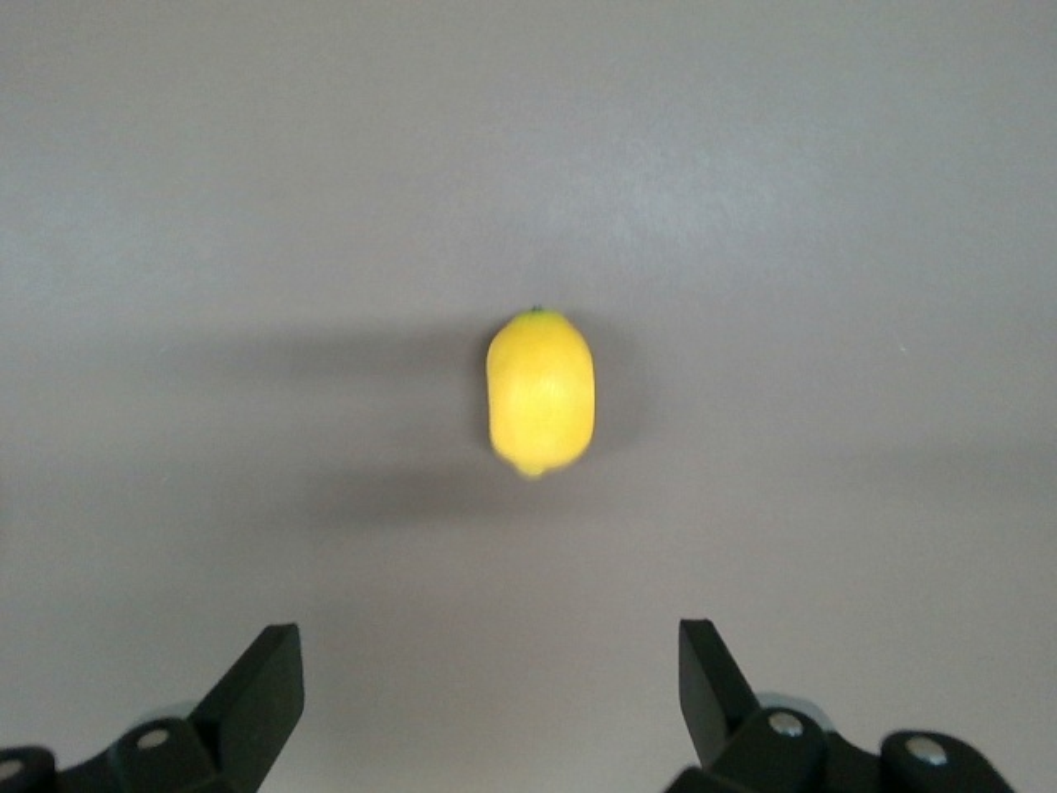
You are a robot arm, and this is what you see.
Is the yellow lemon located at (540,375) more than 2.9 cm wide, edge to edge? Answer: yes
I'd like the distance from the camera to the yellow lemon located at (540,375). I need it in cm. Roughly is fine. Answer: around 32 cm
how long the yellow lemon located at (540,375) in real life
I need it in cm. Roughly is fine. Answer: around 9 cm
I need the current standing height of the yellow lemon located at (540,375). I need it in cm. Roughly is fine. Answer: around 6 cm
